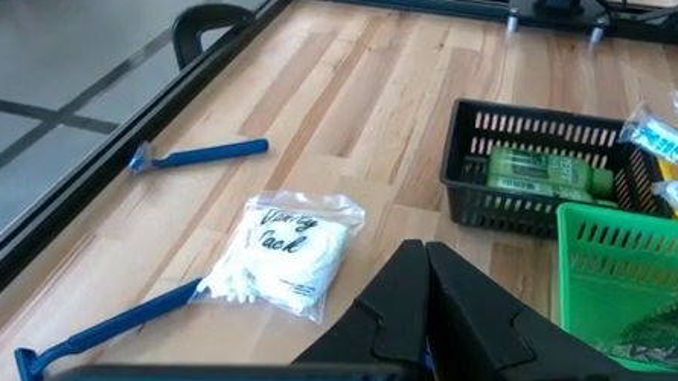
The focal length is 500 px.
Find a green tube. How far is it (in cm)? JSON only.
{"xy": [559, 169], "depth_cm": 39.9}
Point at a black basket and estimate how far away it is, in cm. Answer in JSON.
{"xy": [488, 124], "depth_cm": 42.6}
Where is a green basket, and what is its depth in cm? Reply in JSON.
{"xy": [640, 261], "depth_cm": 33.2}
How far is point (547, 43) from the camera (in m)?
0.63
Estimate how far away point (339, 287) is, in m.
0.34
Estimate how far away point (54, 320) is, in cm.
31.6
